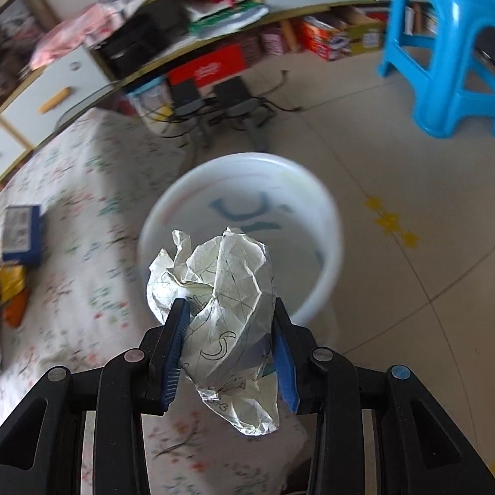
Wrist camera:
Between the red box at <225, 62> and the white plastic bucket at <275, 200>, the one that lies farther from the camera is the red box.
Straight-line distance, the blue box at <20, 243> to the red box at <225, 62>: 87.6 cm.
